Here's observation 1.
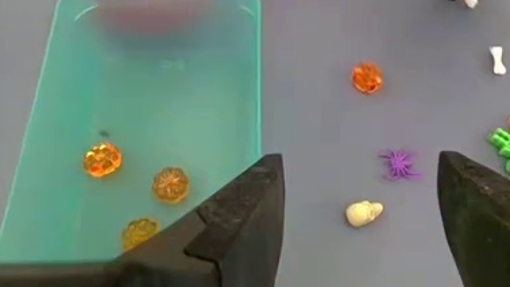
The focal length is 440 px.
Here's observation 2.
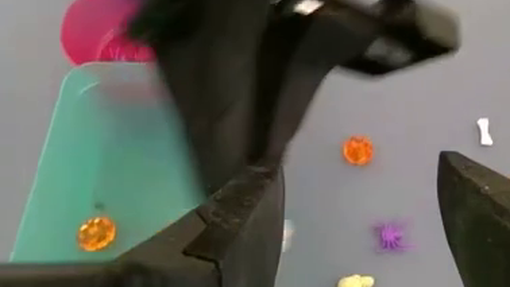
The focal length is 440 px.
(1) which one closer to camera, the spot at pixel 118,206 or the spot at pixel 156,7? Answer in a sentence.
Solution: In the comparison between the spot at pixel 118,206 and the spot at pixel 156,7, the closer to the camera is the spot at pixel 156,7.
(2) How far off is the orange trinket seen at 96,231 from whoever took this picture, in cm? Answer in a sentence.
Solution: Seen from the camera, the orange trinket seen at 96,231 lies at a depth of 31.4 centimetres.
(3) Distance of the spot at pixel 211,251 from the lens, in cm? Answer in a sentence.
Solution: The depth of the spot at pixel 211,251 is 6.4 centimetres.
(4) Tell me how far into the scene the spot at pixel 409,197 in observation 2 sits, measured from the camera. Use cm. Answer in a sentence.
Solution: Seen from the camera, the spot at pixel 409,197 in observation 2 lies at a depth of 32.9 centimetres.
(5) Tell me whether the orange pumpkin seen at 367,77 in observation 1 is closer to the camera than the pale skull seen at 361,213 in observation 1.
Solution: No
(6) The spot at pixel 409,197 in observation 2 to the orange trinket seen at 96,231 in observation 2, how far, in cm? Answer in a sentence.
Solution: A string stretched from the spot at pixel 409,197 in observation 2 to the orange trinket seen at 96,231 in observation 2 would measure 22.3 centimetres.
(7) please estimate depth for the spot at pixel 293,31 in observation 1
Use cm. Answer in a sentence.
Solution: The spot at pixel 293,31 in observation 1 lies at roughly 35.4 centimetres from the camera.
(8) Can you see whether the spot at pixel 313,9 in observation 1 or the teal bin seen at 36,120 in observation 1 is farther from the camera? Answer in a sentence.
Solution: Of the spot at pixel 313,9 in observation 1 and the teal bin seen at 36,120 in observation 1, the one sitting further away is the spot at pixel 313,9 in observation 1.
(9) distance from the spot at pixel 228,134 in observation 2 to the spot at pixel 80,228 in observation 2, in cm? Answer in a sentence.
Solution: The segment joining the spot at pixel 228,134 in observation 2 and the spot at pixel 80,228 in observation 2 has a length of 22.1 centimetres.
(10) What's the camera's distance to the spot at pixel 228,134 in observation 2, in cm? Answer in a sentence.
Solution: The distance between the camera and the spot at pixel 228,134 in observation 2 comes out to 13.4 centimetres.
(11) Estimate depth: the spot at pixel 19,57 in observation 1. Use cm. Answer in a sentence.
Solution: The range from the camera to the spot at pixel 19,57 in observation 1 is 35.3 centimetres.
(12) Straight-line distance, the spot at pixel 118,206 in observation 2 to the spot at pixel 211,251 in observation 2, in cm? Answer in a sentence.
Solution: Measured in 3D, the distance from the spot at pixel 118,206 in observation 2 to the spot at pixel 211,251 in observation 2 is 28.5 centimetres.
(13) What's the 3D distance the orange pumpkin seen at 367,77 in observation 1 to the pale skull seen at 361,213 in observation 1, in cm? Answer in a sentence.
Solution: The distance of the orange pumpkin seen at 367,77 in observation 1 from the pale skull seen at 361,213 in observation 1 is about 10.7 centimetres.
